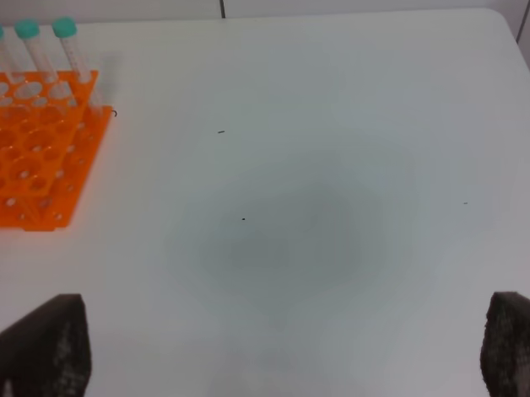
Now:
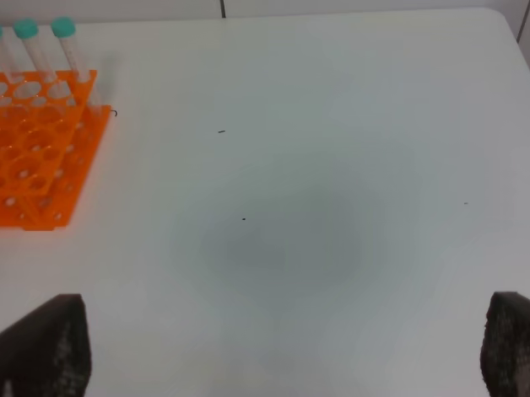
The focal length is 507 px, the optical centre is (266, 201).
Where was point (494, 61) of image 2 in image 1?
[495, 61]
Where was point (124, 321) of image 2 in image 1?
[124, 321]
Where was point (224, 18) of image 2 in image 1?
[223, 18]
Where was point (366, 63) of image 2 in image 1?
[367, 64]
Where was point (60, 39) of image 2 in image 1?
[61, 39]
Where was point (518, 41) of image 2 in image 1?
[518, 42]
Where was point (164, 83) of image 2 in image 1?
[165, 83]
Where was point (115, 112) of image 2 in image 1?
[115, 112]
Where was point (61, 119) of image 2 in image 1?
[61, 119]
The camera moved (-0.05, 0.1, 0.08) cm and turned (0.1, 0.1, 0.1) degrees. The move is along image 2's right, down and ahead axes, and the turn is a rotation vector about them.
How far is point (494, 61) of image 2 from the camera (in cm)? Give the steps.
In image 1: (495, 61)
Lens distortion: small
Without the rotation = (495, 61) rotated by (-0.1, -0.1, -0.1) degrees = (494, 62)
Shift in y = 62 - 61 = 1 px, too small to triangulate
Estimated depth ~ 60.8 cm
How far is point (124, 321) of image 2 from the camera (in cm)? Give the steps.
In image 1: (124, 321)
Lens distortion: small
Without the rotation = (124, 321) rotated by (-0.1, -0.1, -0.1) degrees = (123, 322)
Shift in x = 123 - 124 = -1 px, too small to triangulate
Estimated depth ~ 40.7 cm
